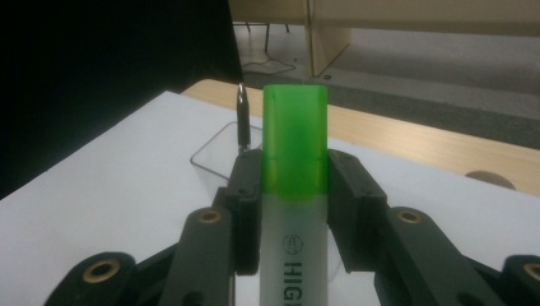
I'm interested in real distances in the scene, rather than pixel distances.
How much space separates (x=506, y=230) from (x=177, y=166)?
0.376 metres

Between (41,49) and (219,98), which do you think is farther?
(41,49)

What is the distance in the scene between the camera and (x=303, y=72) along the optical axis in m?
1.950

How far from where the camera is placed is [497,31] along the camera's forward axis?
1.274m

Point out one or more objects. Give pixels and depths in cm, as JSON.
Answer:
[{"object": "green-capped highlighter", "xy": [294, 191], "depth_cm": 8.7}]

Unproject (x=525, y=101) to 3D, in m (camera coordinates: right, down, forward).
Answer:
(1.281, -0.263, 1.372)

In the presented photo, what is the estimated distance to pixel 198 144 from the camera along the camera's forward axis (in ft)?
1.377

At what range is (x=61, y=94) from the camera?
0.862m

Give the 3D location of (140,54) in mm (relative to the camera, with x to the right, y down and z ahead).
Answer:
(-501, -390, 1074)

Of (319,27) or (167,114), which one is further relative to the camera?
(319,27)

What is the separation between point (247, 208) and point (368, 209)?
3.1 cm

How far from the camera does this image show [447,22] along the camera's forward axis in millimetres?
1352

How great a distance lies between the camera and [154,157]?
413 mm

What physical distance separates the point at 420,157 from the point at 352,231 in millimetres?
336

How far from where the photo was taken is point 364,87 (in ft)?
5.557

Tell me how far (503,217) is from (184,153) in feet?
1.258

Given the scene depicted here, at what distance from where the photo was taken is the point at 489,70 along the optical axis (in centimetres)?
161.7

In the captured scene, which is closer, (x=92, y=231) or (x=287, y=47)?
(x=92, y=231)
